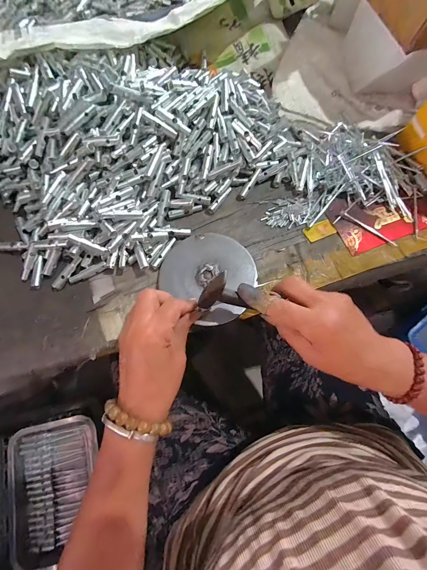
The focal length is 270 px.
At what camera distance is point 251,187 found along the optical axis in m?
0.41

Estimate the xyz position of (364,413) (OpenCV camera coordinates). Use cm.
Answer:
(24.4, 20.7, 43.9)

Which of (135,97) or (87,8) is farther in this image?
(87,8)

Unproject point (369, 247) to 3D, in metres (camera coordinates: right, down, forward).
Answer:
(0.219, -0.053, 0.382)

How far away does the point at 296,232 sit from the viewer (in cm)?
39.3

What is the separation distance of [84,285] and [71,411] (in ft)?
1.41

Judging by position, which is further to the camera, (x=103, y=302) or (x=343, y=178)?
(x=343, y=178)

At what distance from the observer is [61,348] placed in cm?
33.5

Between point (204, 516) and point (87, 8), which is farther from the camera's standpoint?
point (87, 8)

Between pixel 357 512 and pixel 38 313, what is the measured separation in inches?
15.84

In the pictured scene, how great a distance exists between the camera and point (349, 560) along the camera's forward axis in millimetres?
211

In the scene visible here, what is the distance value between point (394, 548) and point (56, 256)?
1.480 ft

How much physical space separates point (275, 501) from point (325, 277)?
0.27 meters

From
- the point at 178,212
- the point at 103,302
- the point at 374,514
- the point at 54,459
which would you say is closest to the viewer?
the point at 374,514

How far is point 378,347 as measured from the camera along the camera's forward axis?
0.912ft

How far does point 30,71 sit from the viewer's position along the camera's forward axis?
39.2 centimetres

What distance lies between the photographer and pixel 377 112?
466mm

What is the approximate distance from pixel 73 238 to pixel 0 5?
21.63 inches

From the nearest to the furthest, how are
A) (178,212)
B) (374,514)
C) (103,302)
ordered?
1. (374,514)
2. (103,302)
3. (178,212)

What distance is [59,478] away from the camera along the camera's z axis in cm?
58.9

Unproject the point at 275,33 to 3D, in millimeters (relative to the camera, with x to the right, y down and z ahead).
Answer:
(122, -493, 533)

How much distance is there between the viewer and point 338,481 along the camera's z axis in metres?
0.27

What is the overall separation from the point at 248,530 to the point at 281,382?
0.809ft
